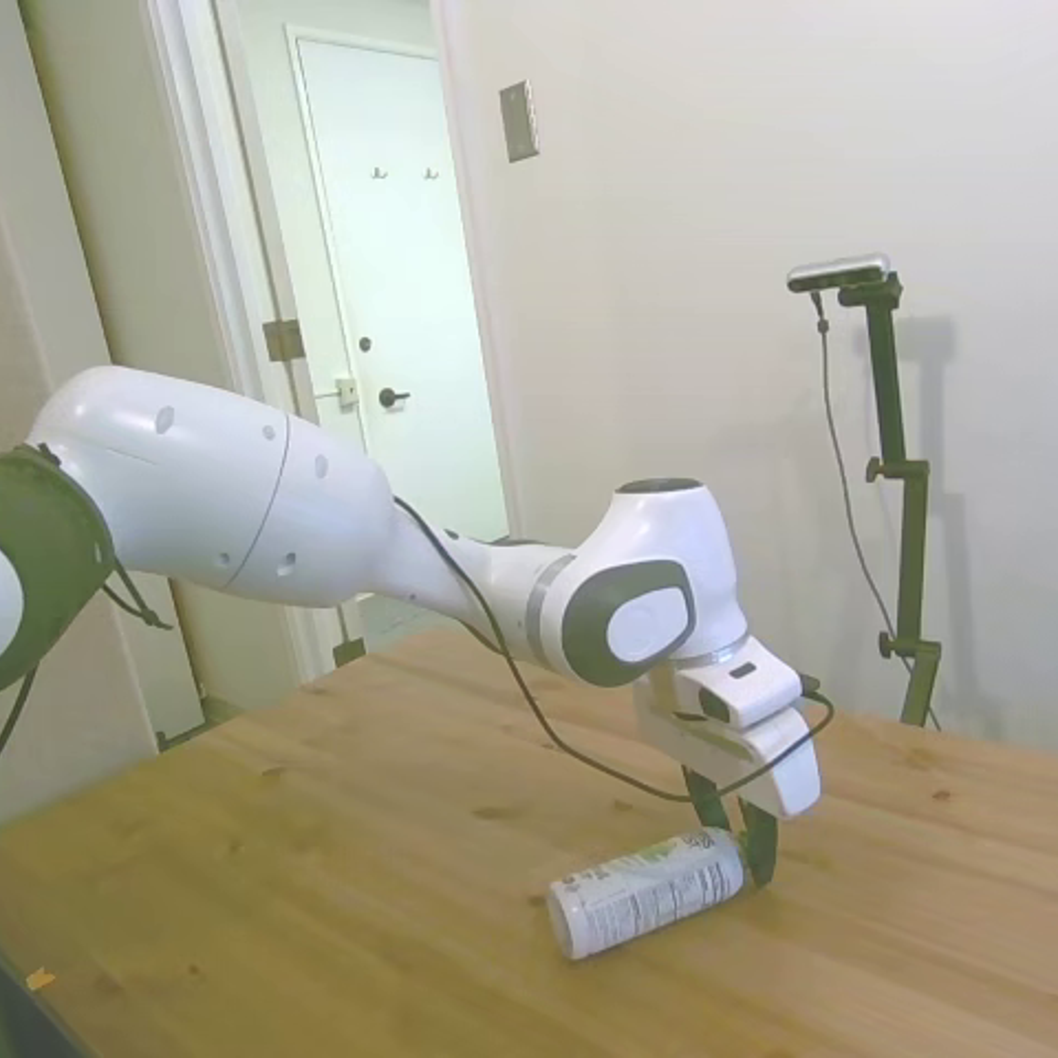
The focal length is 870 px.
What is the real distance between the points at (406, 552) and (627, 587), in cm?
16.0
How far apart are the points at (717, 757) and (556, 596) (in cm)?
20.6
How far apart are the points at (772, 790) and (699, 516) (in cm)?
20.6
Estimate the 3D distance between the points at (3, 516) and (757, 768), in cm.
50.5
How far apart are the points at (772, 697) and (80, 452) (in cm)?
46.3
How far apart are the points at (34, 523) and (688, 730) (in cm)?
50.9
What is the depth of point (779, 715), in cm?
63.6
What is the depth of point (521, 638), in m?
0.639
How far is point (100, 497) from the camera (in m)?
0.419
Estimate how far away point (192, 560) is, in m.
0.456
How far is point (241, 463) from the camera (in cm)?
44.9
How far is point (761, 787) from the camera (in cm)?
64.7
